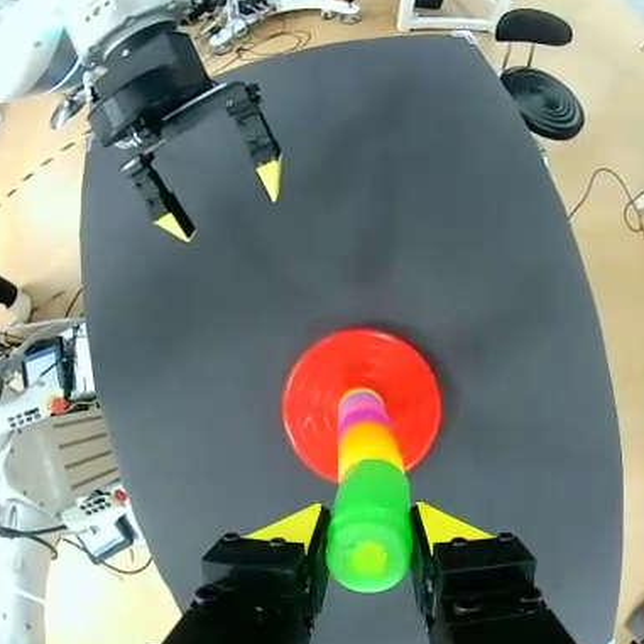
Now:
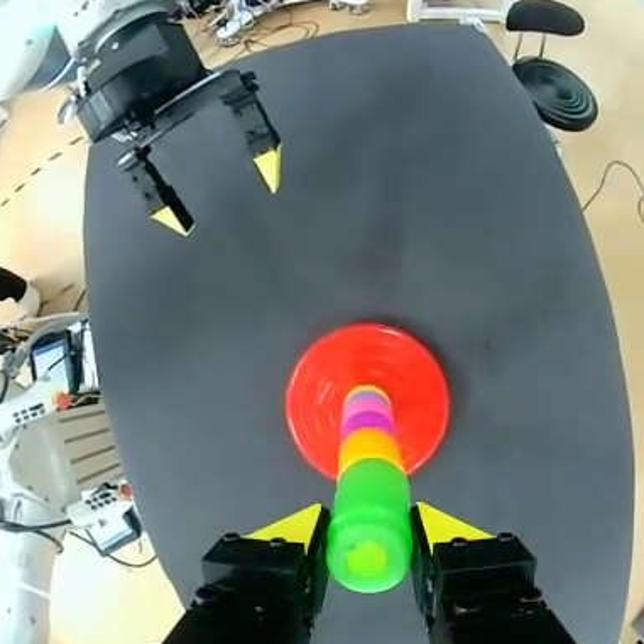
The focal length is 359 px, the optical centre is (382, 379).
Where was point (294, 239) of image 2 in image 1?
[290, 246]
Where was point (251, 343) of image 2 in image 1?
[247, 348]
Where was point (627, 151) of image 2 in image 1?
[614, 158]
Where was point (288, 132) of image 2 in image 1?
[287, 142]
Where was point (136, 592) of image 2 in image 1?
[129, 599]
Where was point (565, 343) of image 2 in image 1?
[552, 347]
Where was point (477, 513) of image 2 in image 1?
[474, 512]
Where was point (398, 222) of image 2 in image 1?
[390, 231]
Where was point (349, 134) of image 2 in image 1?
[343, 144]
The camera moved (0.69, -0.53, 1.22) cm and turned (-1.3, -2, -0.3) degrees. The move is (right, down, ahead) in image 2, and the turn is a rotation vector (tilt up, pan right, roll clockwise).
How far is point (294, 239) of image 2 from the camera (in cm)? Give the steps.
Match in image 1: (290, 246)
Lens distortion: too large to triangulate
Depth: about 37.0 cm
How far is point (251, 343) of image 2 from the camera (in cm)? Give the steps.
Match in image 1: (247, 348)
Lens distortion: too large to triangulate
Depth: about 37.7 cm
